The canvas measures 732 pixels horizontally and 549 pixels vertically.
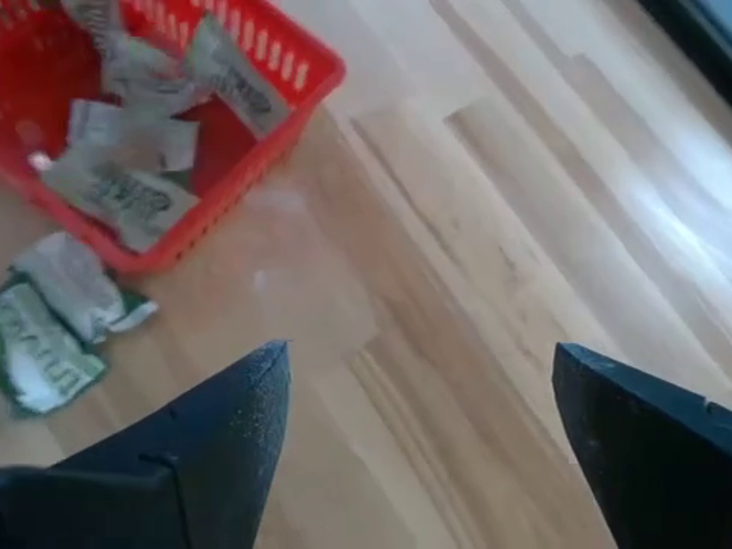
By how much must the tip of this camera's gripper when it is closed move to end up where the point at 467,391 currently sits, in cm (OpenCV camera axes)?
(3.1, 3.3, 11.1)

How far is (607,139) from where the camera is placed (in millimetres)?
282

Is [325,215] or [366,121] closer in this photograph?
[325,215]

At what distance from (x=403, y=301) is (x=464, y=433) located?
0.064m

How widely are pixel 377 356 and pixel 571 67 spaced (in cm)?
21.4

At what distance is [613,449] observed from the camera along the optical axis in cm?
8.2

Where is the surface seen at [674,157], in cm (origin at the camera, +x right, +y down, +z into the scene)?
(18.5, -7.0, 28.8)

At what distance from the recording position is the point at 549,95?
0.931 ft

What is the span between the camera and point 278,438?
0.321 ft

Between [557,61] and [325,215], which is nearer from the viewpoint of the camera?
[325,215]

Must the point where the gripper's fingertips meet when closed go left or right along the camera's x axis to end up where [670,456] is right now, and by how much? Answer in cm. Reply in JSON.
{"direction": "right", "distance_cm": 2.9}

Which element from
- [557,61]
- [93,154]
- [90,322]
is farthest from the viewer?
[557,61]

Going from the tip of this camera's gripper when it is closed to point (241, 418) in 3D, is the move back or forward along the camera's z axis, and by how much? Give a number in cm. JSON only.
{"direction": "back", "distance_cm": 3.0}

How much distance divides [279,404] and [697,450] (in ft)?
0.230

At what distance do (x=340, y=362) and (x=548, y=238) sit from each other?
0.126 m

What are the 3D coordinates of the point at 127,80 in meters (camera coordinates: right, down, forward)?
(-0.106, -0.086, 0.222)

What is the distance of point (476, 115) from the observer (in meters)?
0.269

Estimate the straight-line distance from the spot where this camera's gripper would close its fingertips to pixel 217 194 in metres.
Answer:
0.099

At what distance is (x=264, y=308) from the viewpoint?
0.214 meters

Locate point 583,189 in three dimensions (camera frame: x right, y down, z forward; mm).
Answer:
(120, -46, 267)

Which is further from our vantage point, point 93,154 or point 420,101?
point 420,101

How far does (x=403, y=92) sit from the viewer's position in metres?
0.264

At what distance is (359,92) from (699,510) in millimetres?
237

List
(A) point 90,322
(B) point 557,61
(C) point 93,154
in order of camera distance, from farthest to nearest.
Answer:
(B) point 557,61, (C) point 93,154, (A) point 90,322

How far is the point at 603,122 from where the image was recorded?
11.23 inches

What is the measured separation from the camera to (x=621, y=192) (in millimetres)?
272

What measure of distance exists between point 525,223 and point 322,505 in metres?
0.165
